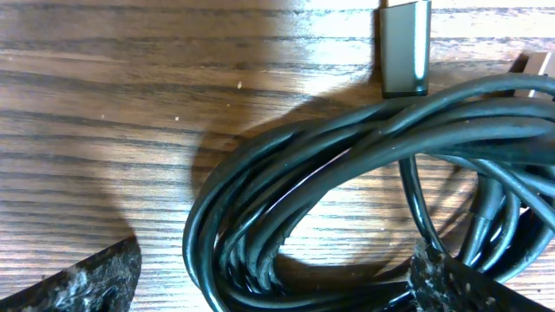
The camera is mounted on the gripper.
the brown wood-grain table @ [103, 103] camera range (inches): 2.8
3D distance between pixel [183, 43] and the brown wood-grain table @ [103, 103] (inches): 1.0
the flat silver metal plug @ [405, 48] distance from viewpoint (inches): 2.8
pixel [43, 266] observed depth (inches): 3.7
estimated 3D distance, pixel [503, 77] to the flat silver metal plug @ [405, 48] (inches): 0.9
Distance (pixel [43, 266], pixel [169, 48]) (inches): 3.4
